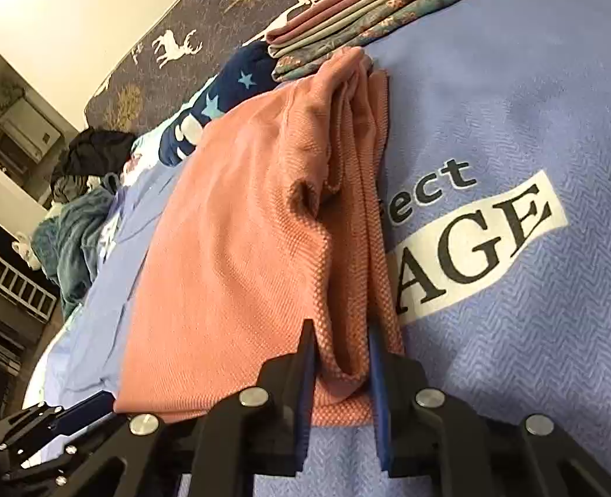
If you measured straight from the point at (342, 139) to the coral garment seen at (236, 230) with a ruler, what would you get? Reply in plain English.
It comes to 0.072m.

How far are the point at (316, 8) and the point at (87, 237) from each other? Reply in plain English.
roughly 0.967m

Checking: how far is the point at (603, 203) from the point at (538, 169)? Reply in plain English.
Straight line: 0.031m.

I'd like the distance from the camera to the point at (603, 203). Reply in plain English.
Around 0.089m.

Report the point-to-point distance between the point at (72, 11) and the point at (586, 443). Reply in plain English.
Close to 2.062m.

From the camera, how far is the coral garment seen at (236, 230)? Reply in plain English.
Somewhere near 0.190m.

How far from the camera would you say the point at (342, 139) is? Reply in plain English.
Approximately 0.174m.

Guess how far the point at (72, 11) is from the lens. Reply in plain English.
1.192m from the camera.

